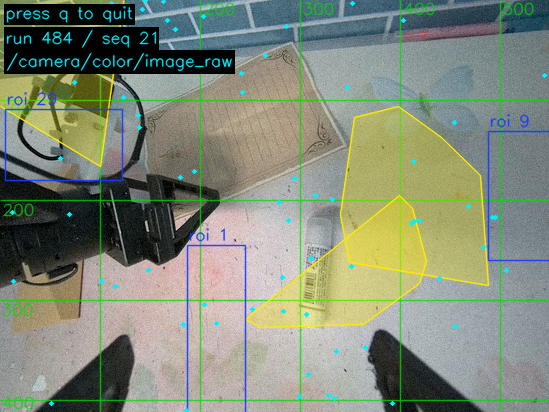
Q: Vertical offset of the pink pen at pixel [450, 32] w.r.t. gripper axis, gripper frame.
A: up: 134 millimeters
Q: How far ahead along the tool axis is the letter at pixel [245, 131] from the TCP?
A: 274 millimeters
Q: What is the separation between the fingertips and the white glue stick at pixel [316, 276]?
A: 150 millimeters
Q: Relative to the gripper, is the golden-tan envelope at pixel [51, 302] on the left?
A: yep
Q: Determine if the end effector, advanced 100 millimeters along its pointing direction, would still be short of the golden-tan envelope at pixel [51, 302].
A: yep
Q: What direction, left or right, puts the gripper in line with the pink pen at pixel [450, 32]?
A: right
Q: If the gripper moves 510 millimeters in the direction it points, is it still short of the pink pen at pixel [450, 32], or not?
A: nope
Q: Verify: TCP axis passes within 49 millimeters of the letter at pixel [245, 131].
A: yep
